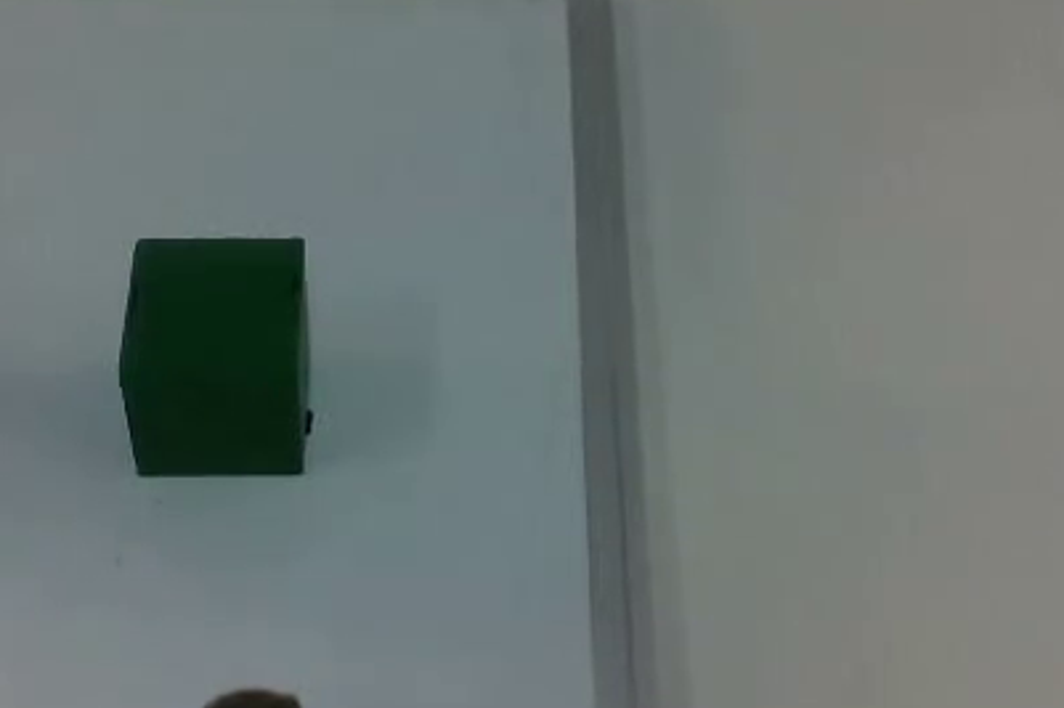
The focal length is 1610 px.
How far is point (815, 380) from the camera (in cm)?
49.5
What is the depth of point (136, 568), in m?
0.453
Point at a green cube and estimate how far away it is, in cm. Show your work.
Location: (218, 316)
Endpoints: (213, 239), (213, 473)
Apparent size = 473 − 239 = 234 px
True size ≈ 6.8 cm
Depth = focal length × true size ÷ apparent size = 1610 × 6.8 ÷ 234 = 46.8 cm
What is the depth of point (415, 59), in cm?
59.7
